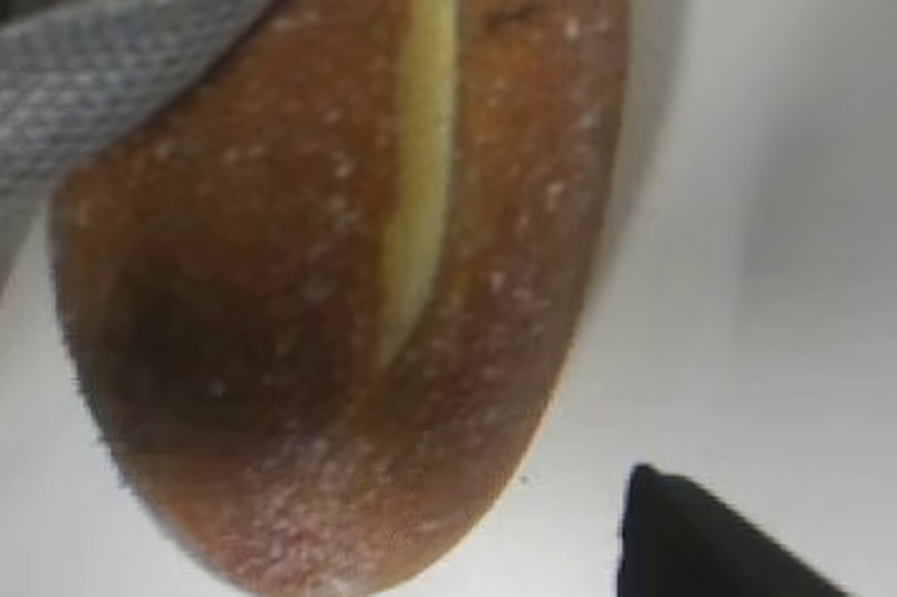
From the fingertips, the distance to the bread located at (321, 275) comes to 30 mm.
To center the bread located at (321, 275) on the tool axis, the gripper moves 7 mm right and 23 mm up.
